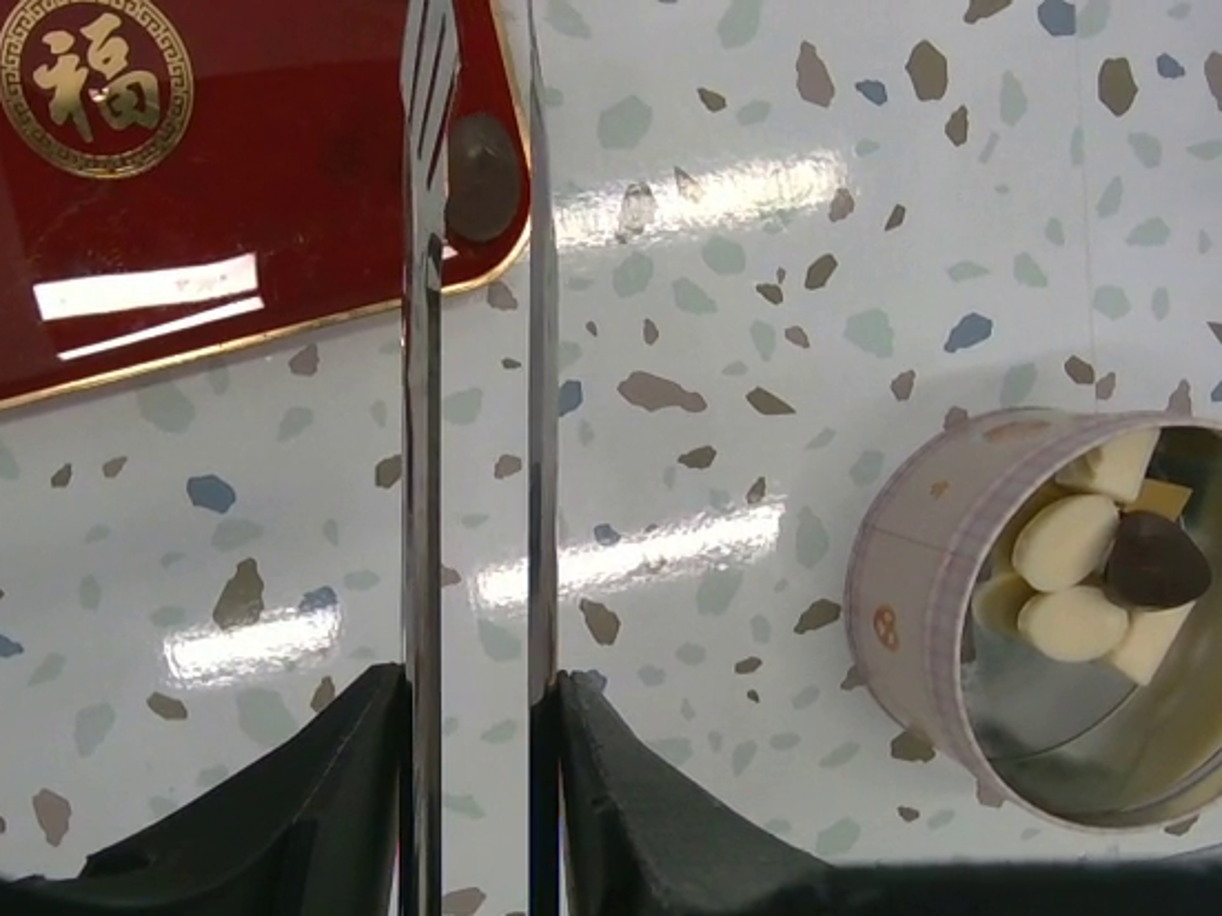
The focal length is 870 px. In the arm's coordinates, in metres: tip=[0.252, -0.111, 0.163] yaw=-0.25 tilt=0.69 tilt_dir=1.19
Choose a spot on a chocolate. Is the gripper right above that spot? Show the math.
Chocolate: pixel (1156, 571)
Going straight down, the gripper lands at: (448, 542)
Gap right in the picture: about 0.241 m
Gap up in the picture: about -0.008 m
Picture right, in the arm's axes = (cos(yaw), sin(yaw)) = (cos(-0.25), sin(-0.25)) = (0.969, -0.247)
Picture up, in the arm's axes = (-sin(yaw), cos(yaw)) = (0.247, 0.969)
Move = gap right * picture right + gap up * picture up = 0.241 * (0.969, -0.247) + (-0.008) * (0.247, 0.969) = (0.232, -0.067) m
New position = tip + move = (0.252, -0.111) + (0.232, -0.067) = (0.484, -0.178) m
Length of the move = sqrt(0.232^2 + (-0.067)^2) = 0.241 m
Lined up (within 0.02 m)? 0.241 >= 0.02, so no
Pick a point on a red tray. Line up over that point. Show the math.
Red tray: pixel (80, 194)
Going straight down, the gripper lands at: (448, 542)
Gap right in the picture: about -0.111 m
Gap up in the picture: about 0.108 m
Picture right, in the arm's axes = (cos(yaw), sin(yaw)) = (cos(-0.25), sin(-0.25)) = (0.969, -0.247)
Picture up, in the arm's axes = (-sin(yaw), cos(yaw)) = (0.247, 0.969)
Move = gap right * picture right + gap up * picture up = -0.111 * (0.969, -0.247) + 0.108 * (0.247, 0.969) = (-0.081, 0.132) m
New position = tip + move = (0.252, -0.111) + (-0.081, 0.132) = (0.171, 0.021) m
Length of the move = sqrt((-0.081)^2 + 0.132^2) = 0.155 m
Lined up before the move (within 0.02 m)? 0.155 >= 0.02, so no
